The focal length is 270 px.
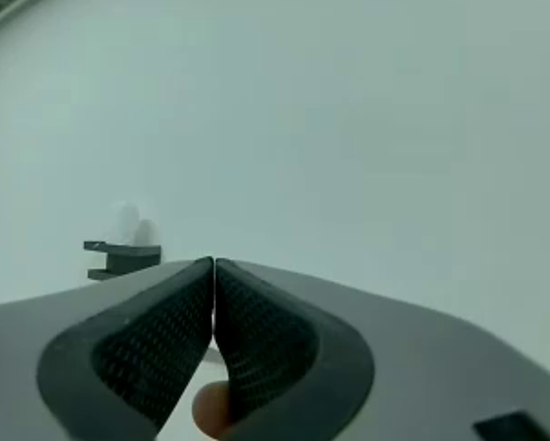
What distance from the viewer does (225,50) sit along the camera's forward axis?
0.638 m

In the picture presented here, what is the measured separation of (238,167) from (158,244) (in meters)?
0.267

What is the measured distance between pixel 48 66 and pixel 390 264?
1.405 m

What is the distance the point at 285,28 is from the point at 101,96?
632 mm

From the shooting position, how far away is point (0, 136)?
84.2cm

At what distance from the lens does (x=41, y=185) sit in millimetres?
747

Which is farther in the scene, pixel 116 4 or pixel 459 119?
pixel 116 4

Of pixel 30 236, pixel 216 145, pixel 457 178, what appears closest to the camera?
pixel 457 178

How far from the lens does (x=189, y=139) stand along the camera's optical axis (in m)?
0.642

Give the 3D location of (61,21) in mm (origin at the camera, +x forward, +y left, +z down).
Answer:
(830, 1020, -894)

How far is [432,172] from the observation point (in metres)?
0.532

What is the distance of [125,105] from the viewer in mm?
694

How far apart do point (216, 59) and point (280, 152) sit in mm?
329

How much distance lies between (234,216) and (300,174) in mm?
167

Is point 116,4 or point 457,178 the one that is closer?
point 457,178

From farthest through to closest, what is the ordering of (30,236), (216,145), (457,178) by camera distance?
(30,236) → (216,145) → (457,178)

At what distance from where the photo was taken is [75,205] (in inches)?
27.75

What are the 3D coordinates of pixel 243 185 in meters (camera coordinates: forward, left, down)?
(0.607, 0.067, -0.074)

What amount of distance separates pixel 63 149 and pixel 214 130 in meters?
0.571

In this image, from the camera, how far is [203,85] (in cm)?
64.4

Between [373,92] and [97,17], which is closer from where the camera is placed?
[373,92]

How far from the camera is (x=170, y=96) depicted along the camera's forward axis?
0.663 metres

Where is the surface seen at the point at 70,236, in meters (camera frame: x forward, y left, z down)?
(0.700, 0.587, 0.086)
